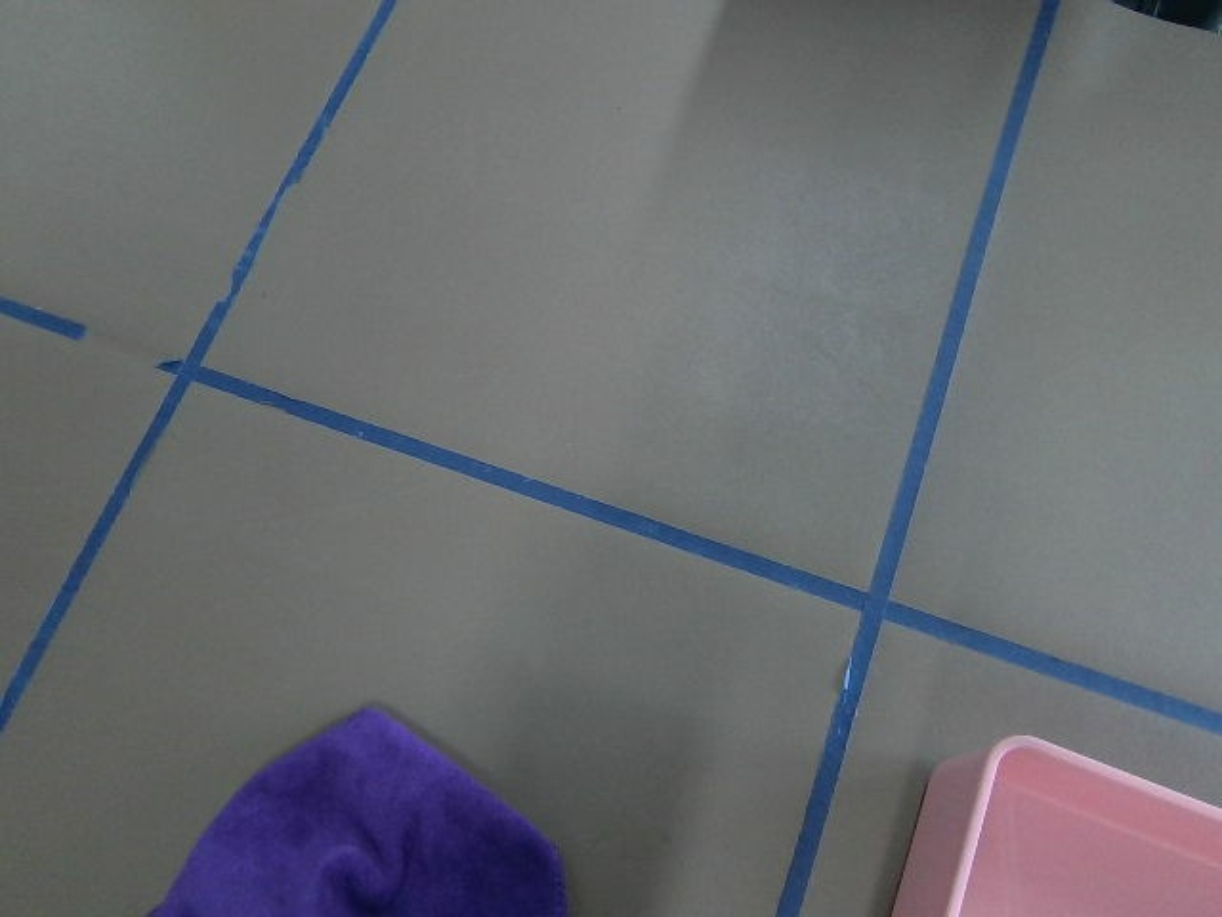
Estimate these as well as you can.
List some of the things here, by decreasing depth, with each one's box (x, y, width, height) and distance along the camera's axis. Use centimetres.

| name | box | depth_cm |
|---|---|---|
| purple cloth | [151, 709, 416, 208] | 41.8 |
| pink plastic bin | [892, 737, 330, 180] | 40.6 |

